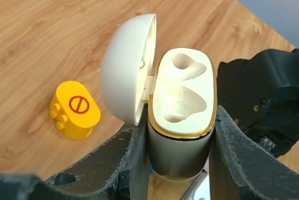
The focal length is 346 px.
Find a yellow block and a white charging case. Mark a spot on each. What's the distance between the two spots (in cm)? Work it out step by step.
Yellow block: at (74, 110), depth ≈ 39.0 cm
White charging case: at (182, 107), depth ≈ 11.5 cm
Difference across the image ≈ 12.8 cm
Depth difference = 39.0 - 11.5 = 27.5 cm
Distance = √(difference across the image² + depth difference²) = √(12.8² + 27.5²) = 30.3 cm
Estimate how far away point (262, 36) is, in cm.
76.6
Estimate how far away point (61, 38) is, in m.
0.48
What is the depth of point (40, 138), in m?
0.38
